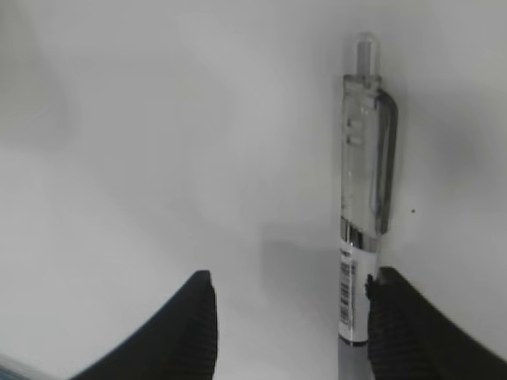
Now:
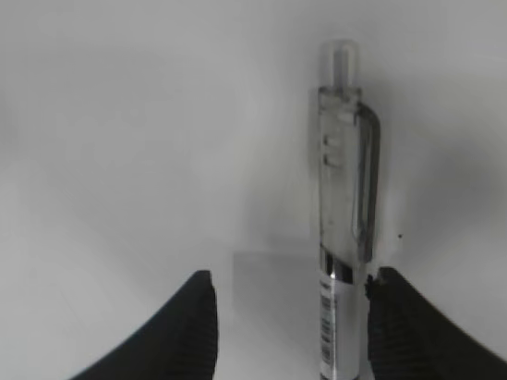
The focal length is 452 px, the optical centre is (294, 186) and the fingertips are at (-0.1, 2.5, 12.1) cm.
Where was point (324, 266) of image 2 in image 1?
[344, 235]
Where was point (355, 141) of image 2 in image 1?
[374, 124]
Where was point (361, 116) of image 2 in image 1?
[381, 101]
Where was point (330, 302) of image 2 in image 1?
[348, 268]
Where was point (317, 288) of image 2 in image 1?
[337, 256]
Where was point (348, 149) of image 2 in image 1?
[369, 130]
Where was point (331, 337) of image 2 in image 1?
[349, 299]
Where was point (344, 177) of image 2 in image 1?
[364, 155]
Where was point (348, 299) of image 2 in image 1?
[365, 265]
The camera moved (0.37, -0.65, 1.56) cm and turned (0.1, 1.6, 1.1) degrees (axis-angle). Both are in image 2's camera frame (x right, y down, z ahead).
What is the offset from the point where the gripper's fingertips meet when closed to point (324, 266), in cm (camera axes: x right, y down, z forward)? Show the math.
Same point in image 1: (344, 235)
Lens distortion: small
Corrected for the turn = (344, 235) rotated by (-0.1, -1.6, -1.1) degrees = (332, 235)
Parallax in y = 235 - 266 = -31 px
Pixels from centre = 235 - 186 = 49 px
Depth = (focal length × move down - pixels from centre × move ahead) / parallax = (452 × (-0.65) - 49 × 1.56) / (-31) = (-293.8 - 76.44) / (-31) = -370.24 / (-31) = 11.9 cm
Right of the camera = (x - centre x) × depth / focal length = (324 - 294) × 11.9 / 452 = 0.8 cm
Down from the camera = (y - centre y) × depth / focal length = (266 - 186) × 11.9 / 452 = 2.1 cm
Offset = (right, down, depth) - fingertips = (0.8, 2.1, 11.9) - (-0.1, 2.5, 12.1) = (0.9, -0.4, -0.2) cm
Between the fingers? yes
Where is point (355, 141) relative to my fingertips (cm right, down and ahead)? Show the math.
Same point in image 1: (374, 124)
Lens distortion: small
Corrected for the turn = (374, 124) rotated by (-0.1, -1.6, -1.1) degrees = (360, 124)
Parallax in y = 124 - 141 = -17 px
Pixels from centre = 124 - 186 = -62 px
Depth = (focal length × move down - pixels from centre × move ahead) / parallax = (452 × (-0.65) - (-62) × 1.56) / (-17) = (-293.8 - (-96.72)) / (-17) = -197.08 / (-17) = 11.6 cm
Right of the camera = (x - centre x) × depth / focal length = (355 - 294) × 11.6 / 452 = 1.6 cm
Down from the camera = (y - centre y) × depth / focal length = (141 - 186) × 11.6 / 452 = -1.2 cm
Offset = (right, down, depth) - fingertips = (1.6, -1.2, 11.6) - (-0.1, 2.5, 12.1) = (1.7, -3.7, -0.5) cm
Between the fingers? no
